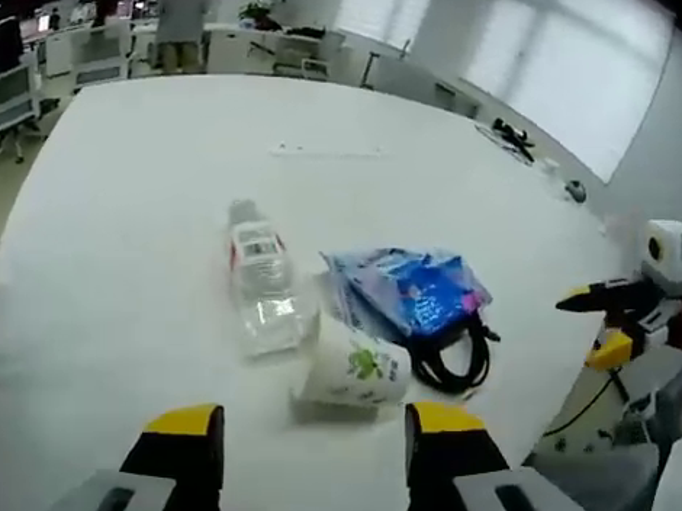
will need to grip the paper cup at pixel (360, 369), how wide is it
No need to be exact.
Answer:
6 cm.
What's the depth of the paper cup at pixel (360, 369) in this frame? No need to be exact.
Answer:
22 cm.
